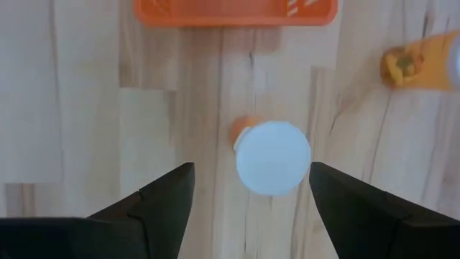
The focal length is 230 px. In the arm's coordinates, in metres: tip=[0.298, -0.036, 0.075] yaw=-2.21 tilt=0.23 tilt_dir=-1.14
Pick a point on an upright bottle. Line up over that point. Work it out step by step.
Upright bottle: pixel (272, 156)
Spot straight below the gripper: (244, 158)
Error right in the image ≈ 0.016 m
Error up in the image ≈ 0.001 m
Image right, in the arm's axes = (cos(yaw), sin(yaw)) = (cos(-2.21), sin(-2.21)) = (-0.597, -0.803)
Image up, in the arm's axes = (-sin(yaw), cos(yaw)) = (0.803, -0.597)
Move = error right × image right + error up × image up = 0.016 × (-0.597, -0.803) + 0.001 × (0.803, -0.597) = (-0.009, -0.013) m
New position = tip + move = (0.298, -0.036) + (-0.009, -0.013) = (0.289, -0.049) m
Distance to move = √((-0.009)² + (-0.013)²) = 0.016 m
Lined up before moving (within 0.02 m)? 0.016 < 0.02, so yes
